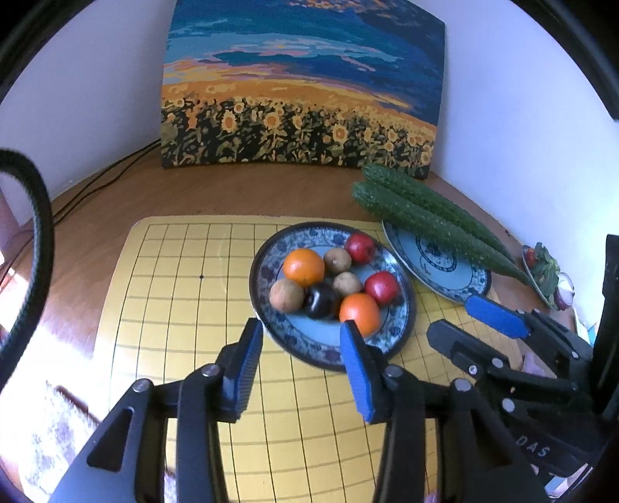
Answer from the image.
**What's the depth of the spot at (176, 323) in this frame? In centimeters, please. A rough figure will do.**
16

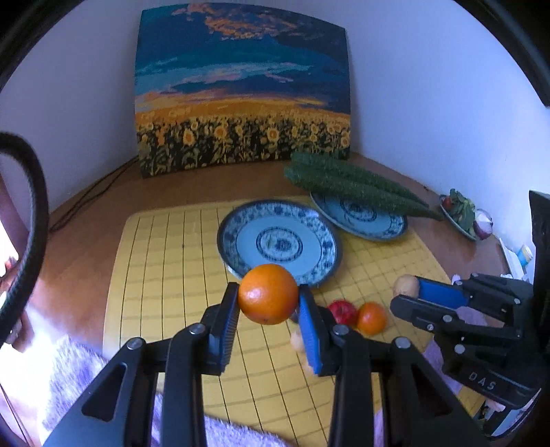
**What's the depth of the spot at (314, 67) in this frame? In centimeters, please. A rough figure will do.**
36

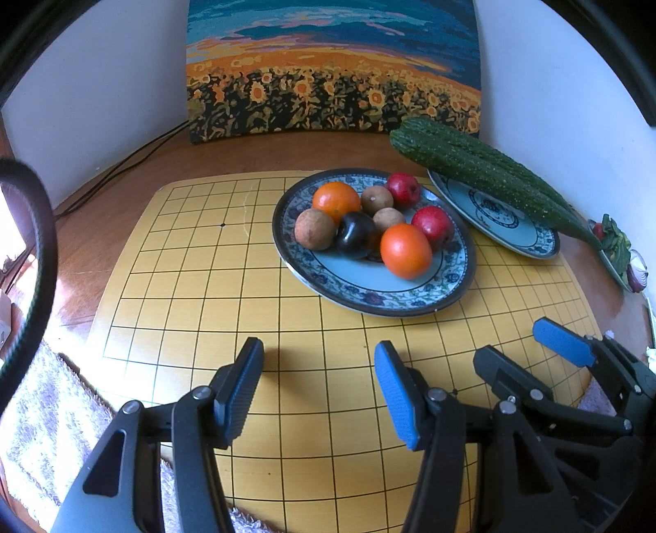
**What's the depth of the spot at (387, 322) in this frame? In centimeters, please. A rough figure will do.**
14

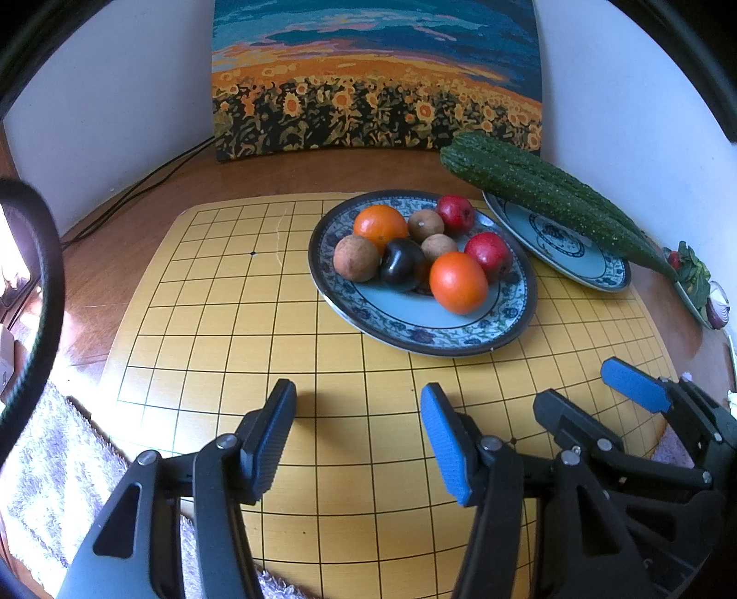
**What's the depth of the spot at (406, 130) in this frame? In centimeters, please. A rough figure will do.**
31

